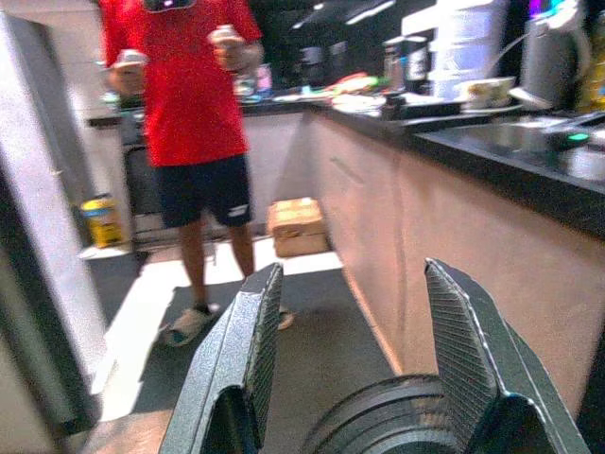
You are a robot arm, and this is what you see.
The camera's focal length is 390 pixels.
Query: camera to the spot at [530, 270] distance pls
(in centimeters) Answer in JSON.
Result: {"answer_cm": 53.0}
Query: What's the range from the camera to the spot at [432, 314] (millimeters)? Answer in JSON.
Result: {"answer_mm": 99}
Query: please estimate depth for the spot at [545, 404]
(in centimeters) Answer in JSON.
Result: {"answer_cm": 6.4}
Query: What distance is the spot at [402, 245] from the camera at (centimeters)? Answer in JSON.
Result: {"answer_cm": 101.6}
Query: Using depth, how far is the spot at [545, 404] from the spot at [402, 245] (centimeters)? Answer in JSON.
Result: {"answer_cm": 97.8}
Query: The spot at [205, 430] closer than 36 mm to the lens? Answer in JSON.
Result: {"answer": false}
